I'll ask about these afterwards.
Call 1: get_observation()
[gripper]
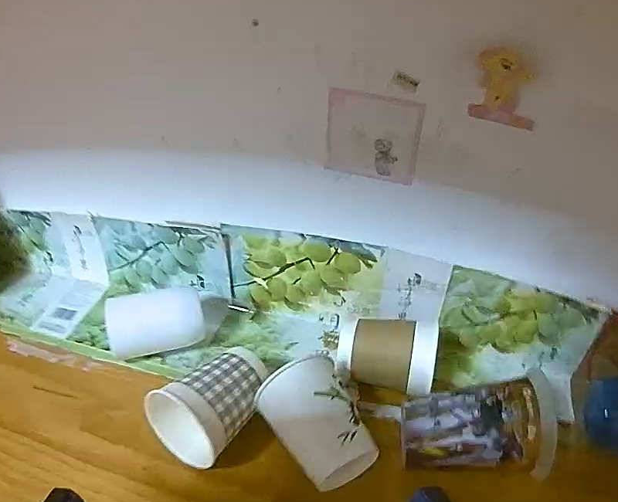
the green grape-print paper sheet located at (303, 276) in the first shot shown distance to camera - 45.6cm
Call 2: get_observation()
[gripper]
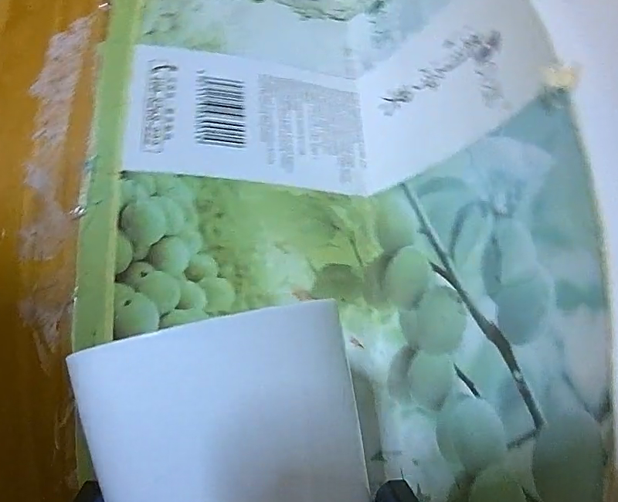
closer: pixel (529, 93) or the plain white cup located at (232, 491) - the plain white cup located at (232, 491)
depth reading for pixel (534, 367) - 11.1cm
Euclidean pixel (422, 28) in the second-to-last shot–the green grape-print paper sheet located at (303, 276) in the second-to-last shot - 25.2cm
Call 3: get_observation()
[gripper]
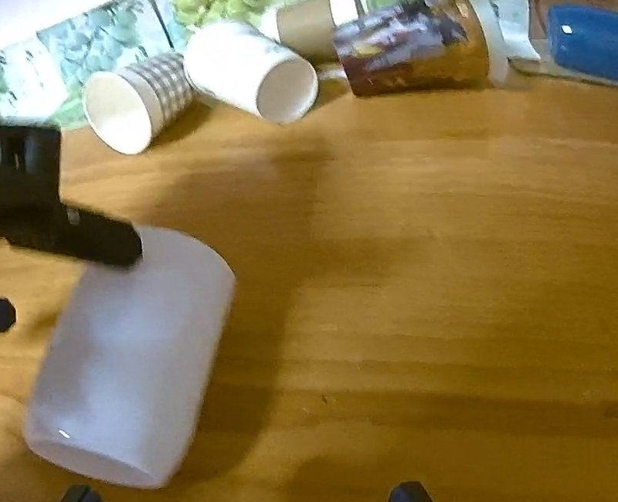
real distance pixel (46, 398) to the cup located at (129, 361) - 3.1cm
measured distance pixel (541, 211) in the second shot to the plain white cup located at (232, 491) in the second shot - 10.0cm
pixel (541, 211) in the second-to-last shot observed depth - 11.5cm
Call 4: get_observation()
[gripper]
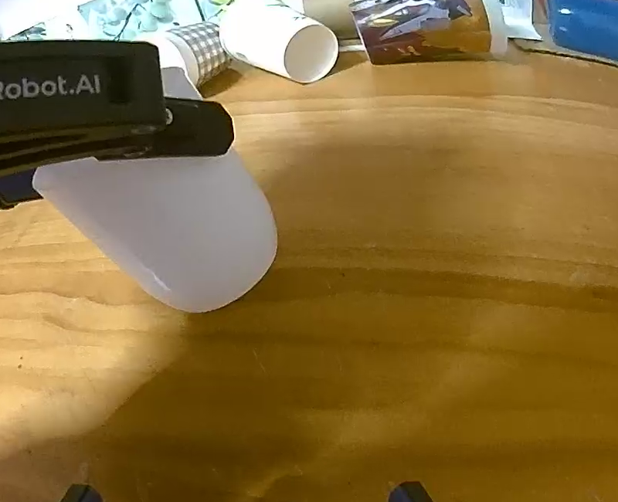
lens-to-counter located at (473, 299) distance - 19.1cm
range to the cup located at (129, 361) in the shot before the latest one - 14.2cm
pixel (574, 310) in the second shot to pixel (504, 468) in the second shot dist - 4.7cm
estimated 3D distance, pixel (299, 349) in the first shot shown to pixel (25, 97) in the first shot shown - 37.9cm
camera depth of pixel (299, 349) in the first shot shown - 44.9cm
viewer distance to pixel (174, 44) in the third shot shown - 47.6cm
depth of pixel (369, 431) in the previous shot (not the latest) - 16.4cm
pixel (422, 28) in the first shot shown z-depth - 30.8cm
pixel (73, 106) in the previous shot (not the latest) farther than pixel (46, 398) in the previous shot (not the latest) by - 35.5cm
